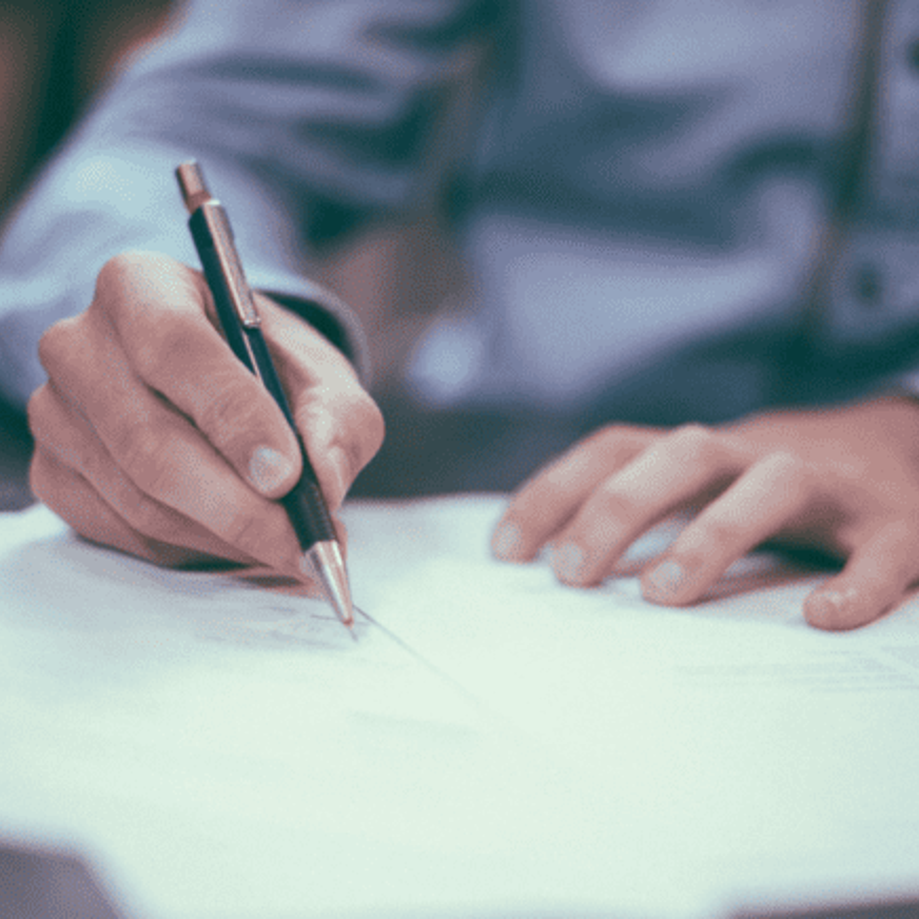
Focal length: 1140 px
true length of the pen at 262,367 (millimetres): 130
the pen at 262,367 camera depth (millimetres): 296
